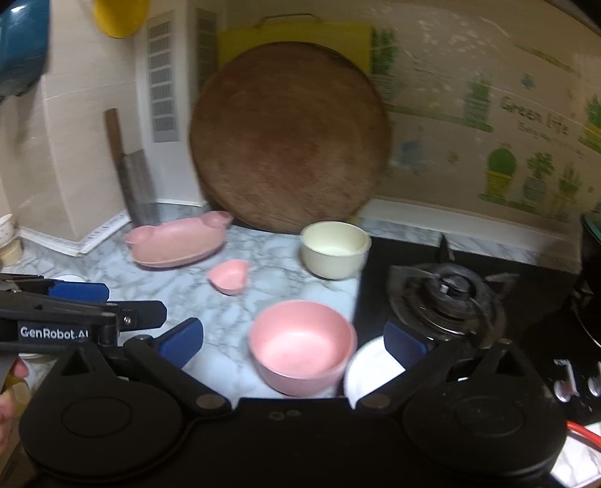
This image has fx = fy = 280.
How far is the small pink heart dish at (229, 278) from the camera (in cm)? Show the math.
Real span ~ 6.5 cm
Edge pixels: (208, 274), (247, 278)
Apparent span = sqrt((247 - 208)**2 + (278 - 274)**2) = 39 px
Depth = focal length * real span / apparent span = 280 * 6.5 / 39 = 46.7 cm
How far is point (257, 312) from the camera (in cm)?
39.2
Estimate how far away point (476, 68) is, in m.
0.382
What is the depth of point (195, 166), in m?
0.519
